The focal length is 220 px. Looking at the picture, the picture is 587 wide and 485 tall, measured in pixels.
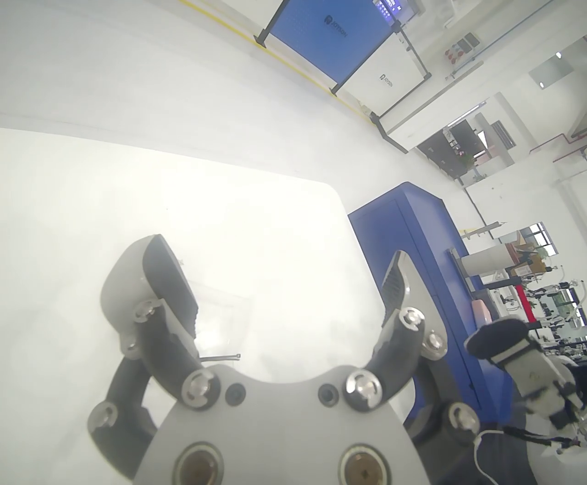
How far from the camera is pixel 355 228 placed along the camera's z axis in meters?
0.716

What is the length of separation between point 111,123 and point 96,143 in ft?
3.508

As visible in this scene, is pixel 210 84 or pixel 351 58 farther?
pixel 351 58

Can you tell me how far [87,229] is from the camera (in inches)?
9.46

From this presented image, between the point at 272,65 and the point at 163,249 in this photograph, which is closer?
the point at 163,249

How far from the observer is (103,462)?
17.5cm

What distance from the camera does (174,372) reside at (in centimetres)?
6.4

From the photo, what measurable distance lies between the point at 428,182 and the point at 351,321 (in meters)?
5.565

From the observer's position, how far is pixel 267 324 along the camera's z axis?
339 millimetres

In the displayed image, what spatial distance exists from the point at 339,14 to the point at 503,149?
5.013 metres

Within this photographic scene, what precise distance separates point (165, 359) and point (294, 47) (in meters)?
3.633

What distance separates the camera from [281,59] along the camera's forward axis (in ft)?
8.895

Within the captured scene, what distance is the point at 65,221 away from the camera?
229 mm

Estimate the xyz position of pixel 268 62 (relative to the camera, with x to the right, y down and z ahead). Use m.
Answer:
(-0.193, -2.065, 2.444)

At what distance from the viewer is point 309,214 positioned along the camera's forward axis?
0.520 metres

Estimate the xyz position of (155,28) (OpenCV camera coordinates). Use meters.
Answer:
(-0.981, -1.623, 1.525)

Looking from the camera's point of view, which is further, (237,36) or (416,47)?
(416,47)

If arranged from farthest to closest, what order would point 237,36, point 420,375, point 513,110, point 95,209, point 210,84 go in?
point 513,110, point 237,36, point 210,84, point 95,209, point 420,375

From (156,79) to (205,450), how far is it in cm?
185.5

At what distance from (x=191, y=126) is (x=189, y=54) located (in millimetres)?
819

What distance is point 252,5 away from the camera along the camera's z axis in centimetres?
221.2

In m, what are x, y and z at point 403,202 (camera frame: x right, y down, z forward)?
(0.337, -0.113, 0.616)

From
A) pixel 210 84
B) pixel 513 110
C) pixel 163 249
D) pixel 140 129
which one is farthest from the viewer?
pixel 513 110
